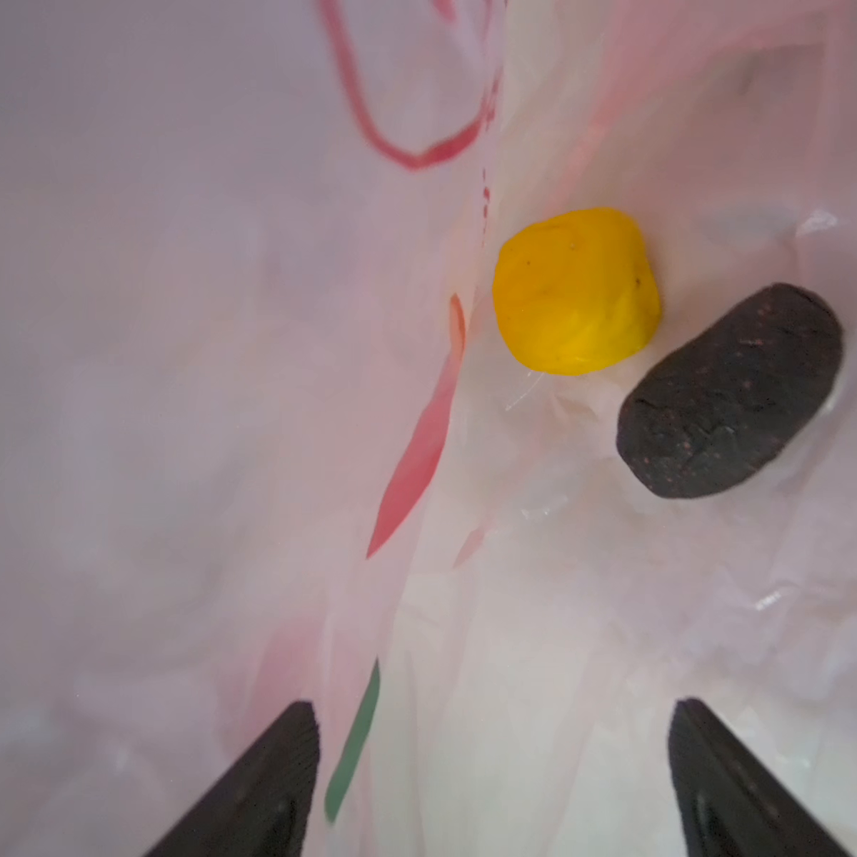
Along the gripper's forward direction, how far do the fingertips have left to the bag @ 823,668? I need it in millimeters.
Still 67 mm.

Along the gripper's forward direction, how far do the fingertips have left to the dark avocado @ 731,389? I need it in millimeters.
Still 93 mm.

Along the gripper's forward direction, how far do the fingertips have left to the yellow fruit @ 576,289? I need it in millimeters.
Still 146 mm.

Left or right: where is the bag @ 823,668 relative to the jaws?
The answer is right.

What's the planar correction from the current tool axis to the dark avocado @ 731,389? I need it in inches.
The gripper should go 3.3 in to the right and 1.3 in up.

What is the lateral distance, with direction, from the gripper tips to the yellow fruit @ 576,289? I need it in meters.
Looks like 0.037 m to the right.

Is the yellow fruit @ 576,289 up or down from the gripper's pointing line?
In the gripper's own frame, pointing straight at the yellow fruit @ 576,289 requires the gripper to move up.

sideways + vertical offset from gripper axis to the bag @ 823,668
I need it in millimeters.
The alignment correction needed for the bag @ 823,668 in gripper coordinates is 128 mm to the right and 63 mm down.

